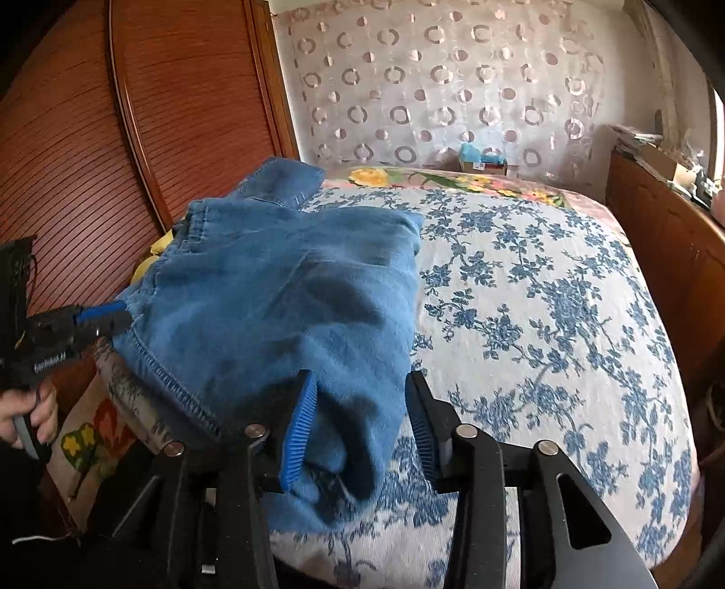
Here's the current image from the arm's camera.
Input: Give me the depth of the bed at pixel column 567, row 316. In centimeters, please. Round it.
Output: roughly 23cm
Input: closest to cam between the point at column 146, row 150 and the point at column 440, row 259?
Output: the point at column 440, row 259
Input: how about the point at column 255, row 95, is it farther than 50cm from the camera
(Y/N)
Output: Y
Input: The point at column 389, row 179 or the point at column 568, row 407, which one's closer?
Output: the point at column 568, row 407
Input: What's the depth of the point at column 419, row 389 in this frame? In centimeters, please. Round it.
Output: roughly 10cm
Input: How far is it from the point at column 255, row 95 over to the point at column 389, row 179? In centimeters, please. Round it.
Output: roughly 72cm
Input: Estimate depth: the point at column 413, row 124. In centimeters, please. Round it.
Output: roughly 159cm
